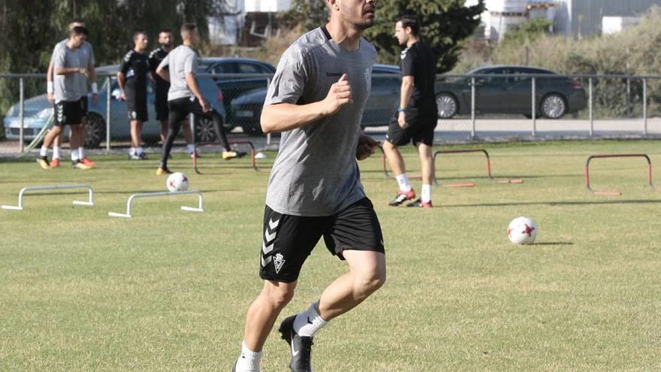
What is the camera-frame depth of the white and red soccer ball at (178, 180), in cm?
1482.0
